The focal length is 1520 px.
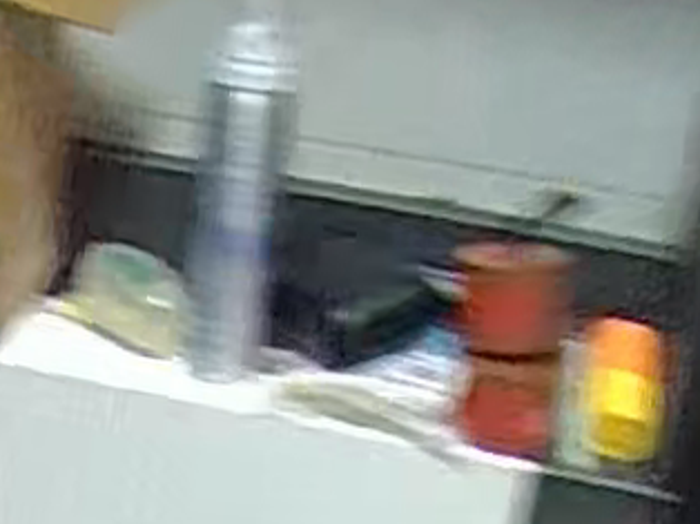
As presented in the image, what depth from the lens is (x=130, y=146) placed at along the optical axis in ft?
2.29

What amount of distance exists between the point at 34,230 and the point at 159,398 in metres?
0.09

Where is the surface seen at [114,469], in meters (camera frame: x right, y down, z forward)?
(-0.103, 0.091, 0.659)

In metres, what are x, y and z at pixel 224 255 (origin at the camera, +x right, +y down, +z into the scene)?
(-0.052, -0.003, 0.626)

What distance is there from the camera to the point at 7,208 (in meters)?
0.61

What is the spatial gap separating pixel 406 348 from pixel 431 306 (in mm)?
35

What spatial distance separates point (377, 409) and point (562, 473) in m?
0.08

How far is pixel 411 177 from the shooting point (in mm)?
721

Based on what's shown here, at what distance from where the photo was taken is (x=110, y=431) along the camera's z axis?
0.65 metres

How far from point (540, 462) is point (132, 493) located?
180 millimetres

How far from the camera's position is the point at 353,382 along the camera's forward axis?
2.011ft

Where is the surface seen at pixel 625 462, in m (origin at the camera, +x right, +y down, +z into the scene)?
(0.111, 0.081, 0.614)

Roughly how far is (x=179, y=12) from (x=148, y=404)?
0.556ft

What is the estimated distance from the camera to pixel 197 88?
2.006 ft

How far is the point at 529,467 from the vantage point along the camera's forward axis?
615 millimetres

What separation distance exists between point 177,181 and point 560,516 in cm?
24.1

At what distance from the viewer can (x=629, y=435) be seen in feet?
2.01

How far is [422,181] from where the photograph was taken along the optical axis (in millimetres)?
724
